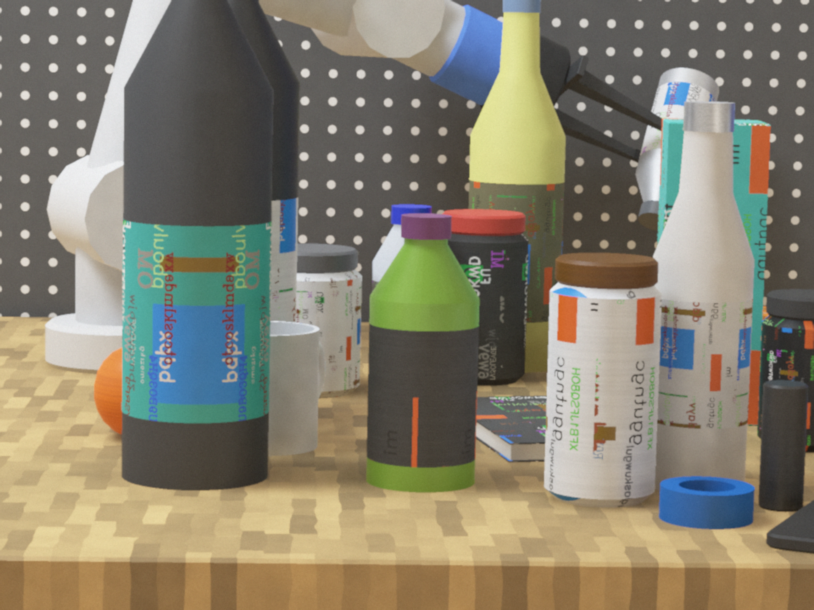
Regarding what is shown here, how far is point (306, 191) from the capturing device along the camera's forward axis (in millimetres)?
2040

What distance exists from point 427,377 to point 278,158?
243 millimetres

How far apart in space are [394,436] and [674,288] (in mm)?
186

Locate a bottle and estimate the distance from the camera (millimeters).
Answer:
(422,366), 1299 millimeters

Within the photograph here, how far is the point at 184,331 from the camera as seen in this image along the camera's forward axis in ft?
4.225

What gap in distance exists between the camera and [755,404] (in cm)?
155.0

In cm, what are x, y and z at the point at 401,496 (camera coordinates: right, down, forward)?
(-0.3, 11.2, 129.5)

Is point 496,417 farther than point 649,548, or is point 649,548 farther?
point 496,417

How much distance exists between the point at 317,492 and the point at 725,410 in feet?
0.805

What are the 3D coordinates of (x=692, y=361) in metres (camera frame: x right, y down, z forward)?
(0.168, 0.033, 1.309)

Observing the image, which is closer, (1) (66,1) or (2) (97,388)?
(2) (97,388)

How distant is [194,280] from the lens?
1.284 metres

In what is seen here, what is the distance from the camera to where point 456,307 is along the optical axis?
1.300 m

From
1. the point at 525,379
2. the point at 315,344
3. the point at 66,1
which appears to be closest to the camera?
the point at 315,344

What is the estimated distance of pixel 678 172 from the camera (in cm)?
153.2

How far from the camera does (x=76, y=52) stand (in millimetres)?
2014

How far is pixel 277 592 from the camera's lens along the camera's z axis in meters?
1.140

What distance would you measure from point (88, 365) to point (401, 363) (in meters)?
0.477
